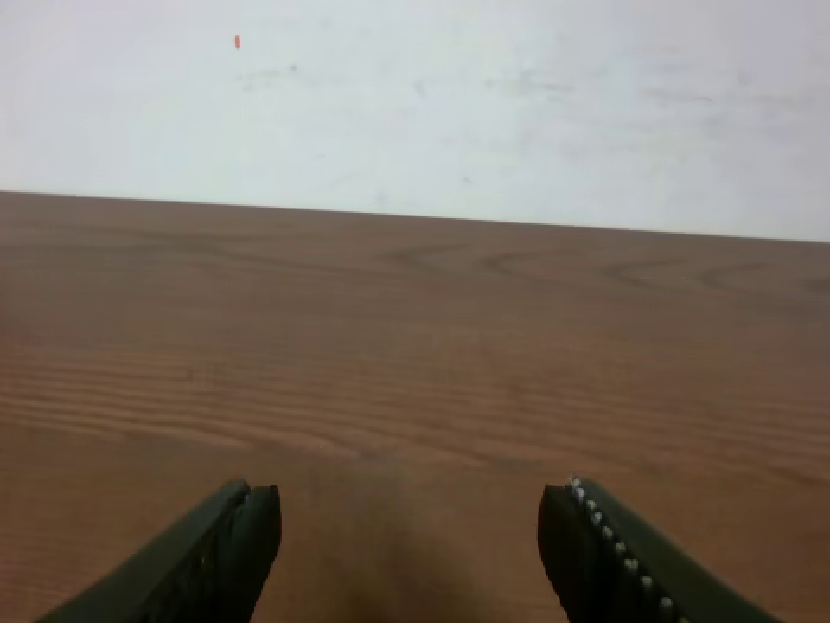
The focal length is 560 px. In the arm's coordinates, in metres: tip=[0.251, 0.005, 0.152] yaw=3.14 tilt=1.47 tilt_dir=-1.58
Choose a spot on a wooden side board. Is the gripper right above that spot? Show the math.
Wooden side board: pixel (125, 352)
Where the gripper would land: below the picture
Offset right in the picture ≈ -0.195 m
Offset up in the picture ≈ 0.261 m
Picture right, in the arm's axes = (cos(yaw), sin(yaw)) = (cos(3.14), sin(3.14)) = (-1.000, 0.002)
Picture up, in the arm's axes = (-sin(yaw), cos(yaw)) = (-0.002, -1.000)
Move = offset right × picture right + offset up × picture up = -0.195 × (-1.000, 0.002) + 0.261 × (-0.002, -1.000) = (0.194, -0.261) m
New position = tip + move = (0.251, 0.005) + (0.194, -0.261) = (0.445, -0.256) m
Distance to move = √(0.194² + (-0.261)²) = 0.325 m
Lined up (within 0.02 m)? 0.325 ≥ 0.02, so no
